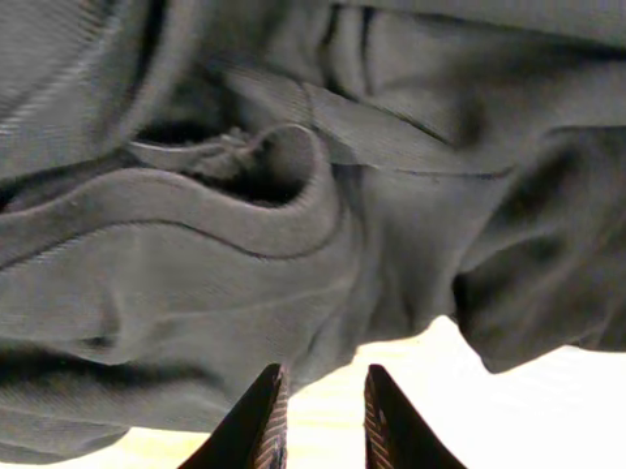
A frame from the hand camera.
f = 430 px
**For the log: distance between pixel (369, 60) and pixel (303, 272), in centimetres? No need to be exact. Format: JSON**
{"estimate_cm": 6}

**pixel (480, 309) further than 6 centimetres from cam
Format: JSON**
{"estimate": true}

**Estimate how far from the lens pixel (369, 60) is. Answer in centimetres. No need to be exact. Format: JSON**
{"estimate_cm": 11}

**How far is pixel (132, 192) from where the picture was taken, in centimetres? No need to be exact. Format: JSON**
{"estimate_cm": 11}

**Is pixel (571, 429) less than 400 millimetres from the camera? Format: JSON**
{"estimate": true}

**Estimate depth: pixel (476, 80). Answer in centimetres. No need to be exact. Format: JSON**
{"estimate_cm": 11}

